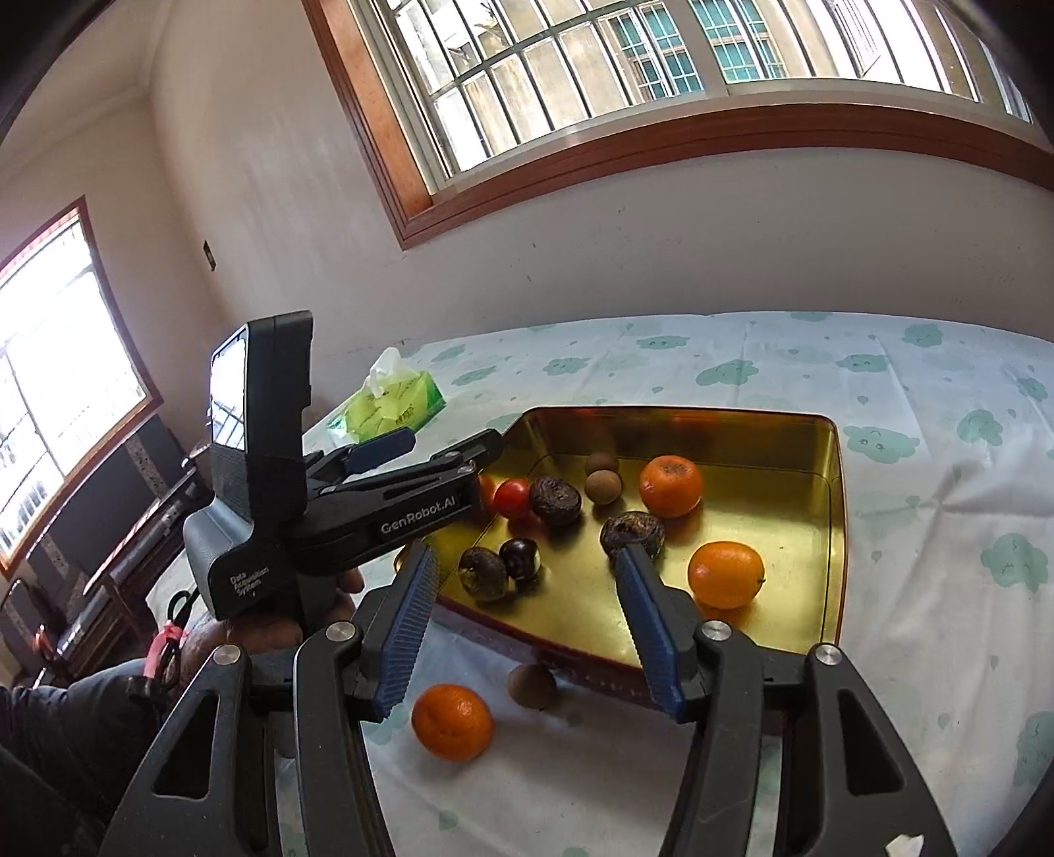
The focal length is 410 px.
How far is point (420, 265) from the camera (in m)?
0.900
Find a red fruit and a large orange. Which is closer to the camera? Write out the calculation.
Red fruit: pixel (514, 492), depth ≈ 28.6 cm
Large orange: pixel (671, 483), depth ≈ 23.5 cm
Compare the depths: 23.5 < 28.6
Answer: large orange
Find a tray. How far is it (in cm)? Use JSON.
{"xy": [774, 495], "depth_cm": 22.9}
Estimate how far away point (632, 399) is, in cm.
38.7
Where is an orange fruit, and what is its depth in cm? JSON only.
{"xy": [452, 721], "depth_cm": 15.3}
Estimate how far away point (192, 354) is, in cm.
201.6
